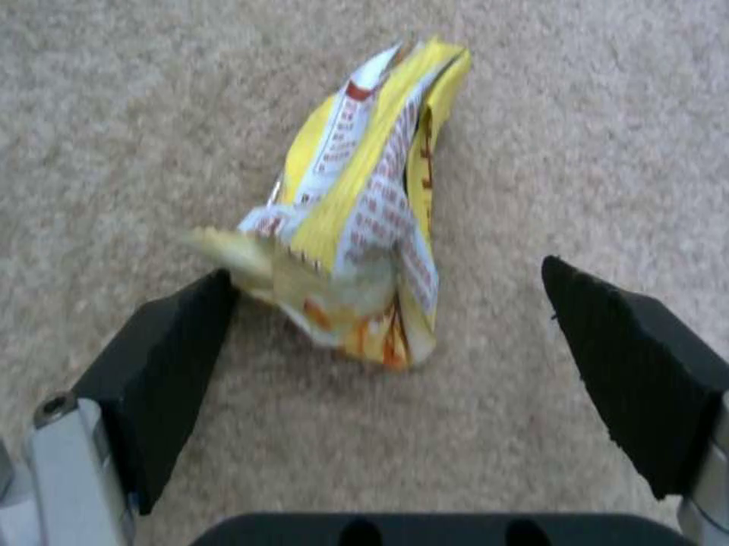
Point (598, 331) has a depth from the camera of 0.101 m.
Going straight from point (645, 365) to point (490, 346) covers 0.059 m.
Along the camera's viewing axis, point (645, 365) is 0.085 m out.
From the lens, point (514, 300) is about 0.144 m away.
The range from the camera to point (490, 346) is 0.141 m.
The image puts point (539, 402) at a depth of 0.141 m.
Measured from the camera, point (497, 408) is 0.139 m away.
